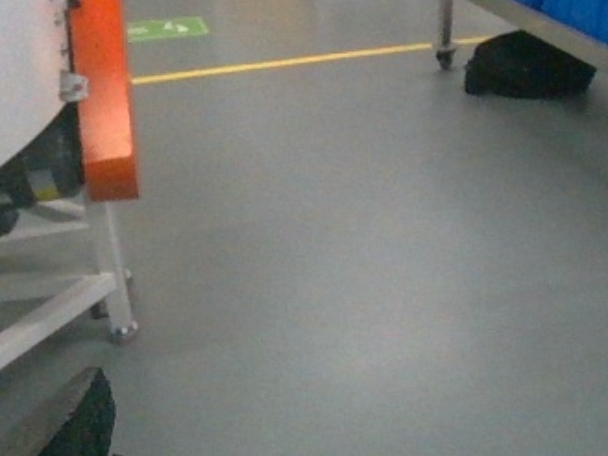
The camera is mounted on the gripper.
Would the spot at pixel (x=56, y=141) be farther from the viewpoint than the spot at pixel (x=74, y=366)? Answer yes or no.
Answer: No.
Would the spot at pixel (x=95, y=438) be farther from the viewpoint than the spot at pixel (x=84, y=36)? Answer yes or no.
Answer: No.
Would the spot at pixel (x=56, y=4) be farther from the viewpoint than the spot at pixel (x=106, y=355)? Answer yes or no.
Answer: No.
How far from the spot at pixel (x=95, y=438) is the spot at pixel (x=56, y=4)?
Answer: It's about 4 ft.
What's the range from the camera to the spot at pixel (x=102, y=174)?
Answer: Depth: 4 ft.
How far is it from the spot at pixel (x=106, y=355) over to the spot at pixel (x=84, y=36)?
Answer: Just about 2 ft.
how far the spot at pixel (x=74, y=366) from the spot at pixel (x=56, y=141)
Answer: Somewhere around 2 ft.
